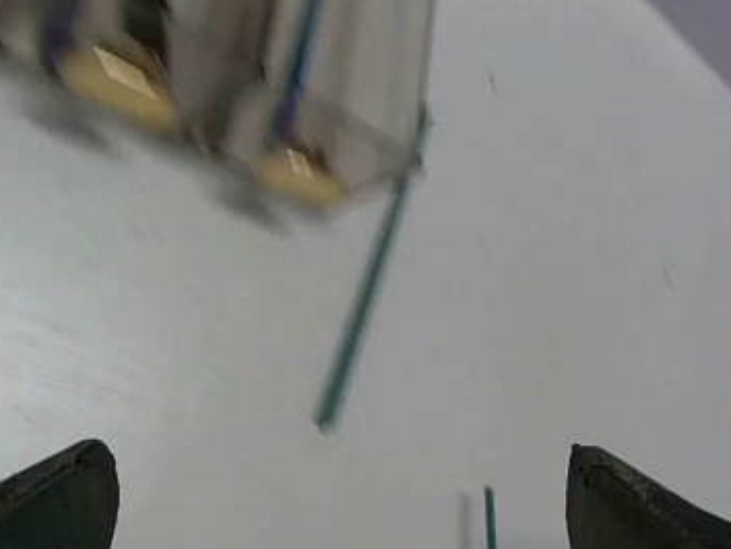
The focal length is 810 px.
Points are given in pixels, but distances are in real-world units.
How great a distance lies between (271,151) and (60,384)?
12.5cm

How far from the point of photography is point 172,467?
0.312m

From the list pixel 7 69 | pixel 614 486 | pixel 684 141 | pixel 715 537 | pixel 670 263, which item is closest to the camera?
pixel 715 537

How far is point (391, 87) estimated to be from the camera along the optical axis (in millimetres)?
442

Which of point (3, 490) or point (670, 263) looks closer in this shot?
point (3, 490)

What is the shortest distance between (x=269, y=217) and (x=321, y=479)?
120mm

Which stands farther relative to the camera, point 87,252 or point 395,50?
point 395,50

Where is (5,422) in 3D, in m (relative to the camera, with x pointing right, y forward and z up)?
(-0.125, 0.277, -0.051)

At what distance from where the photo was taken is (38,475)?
0.119m

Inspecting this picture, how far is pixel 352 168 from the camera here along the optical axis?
0.341 meters

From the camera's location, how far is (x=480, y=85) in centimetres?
49.3

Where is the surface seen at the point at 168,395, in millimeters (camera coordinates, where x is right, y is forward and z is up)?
(-78, 319, -48)

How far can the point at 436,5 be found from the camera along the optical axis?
1.578 ft

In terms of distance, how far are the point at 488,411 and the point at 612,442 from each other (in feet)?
0.381

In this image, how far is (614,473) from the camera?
120 millimetres

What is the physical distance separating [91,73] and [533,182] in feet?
0.952

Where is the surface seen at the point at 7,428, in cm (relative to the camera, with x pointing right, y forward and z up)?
(-12.5, 27.7, -5.3)

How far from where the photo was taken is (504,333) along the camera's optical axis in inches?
18.07

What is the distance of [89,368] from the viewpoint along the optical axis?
301 mm

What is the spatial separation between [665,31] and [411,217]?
354 millimetres

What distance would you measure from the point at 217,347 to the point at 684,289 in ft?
1.306

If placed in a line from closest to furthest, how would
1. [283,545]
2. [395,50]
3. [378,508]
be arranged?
[283,545]
[378,508]
[395,50]

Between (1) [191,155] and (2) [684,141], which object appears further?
(2) [684,141]
